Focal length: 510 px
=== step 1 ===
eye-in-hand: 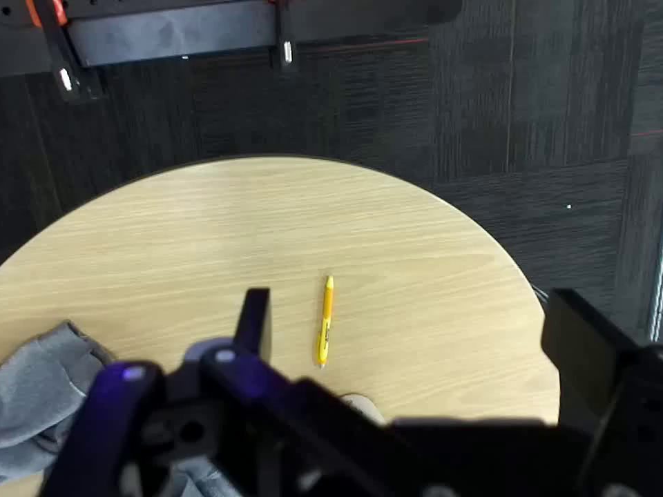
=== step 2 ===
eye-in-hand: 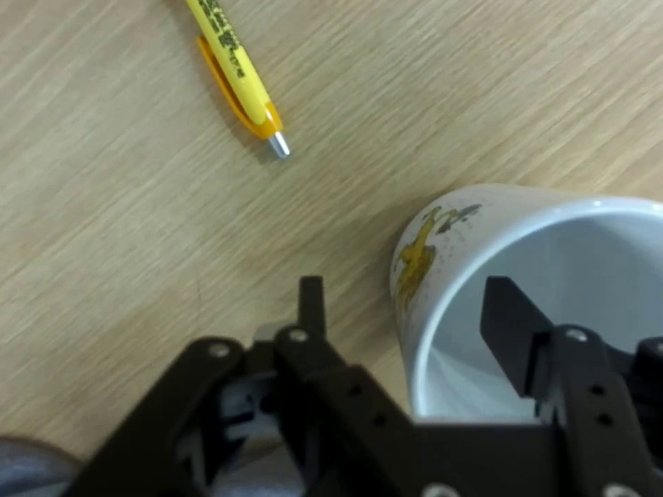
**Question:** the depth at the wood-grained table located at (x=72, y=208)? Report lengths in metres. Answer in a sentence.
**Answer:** The depth is 0.199 metres.

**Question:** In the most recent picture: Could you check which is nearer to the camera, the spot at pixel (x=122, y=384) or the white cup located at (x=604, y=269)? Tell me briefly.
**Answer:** Going with the white cup located at (x=604, y=269).

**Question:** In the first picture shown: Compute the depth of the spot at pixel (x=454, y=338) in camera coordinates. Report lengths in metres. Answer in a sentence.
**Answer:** The spot at pixel (x=454, y=338) sits about 0.737 metres away.

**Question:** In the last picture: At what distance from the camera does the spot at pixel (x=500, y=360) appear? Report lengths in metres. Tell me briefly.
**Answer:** 0.154 metres from the camera.

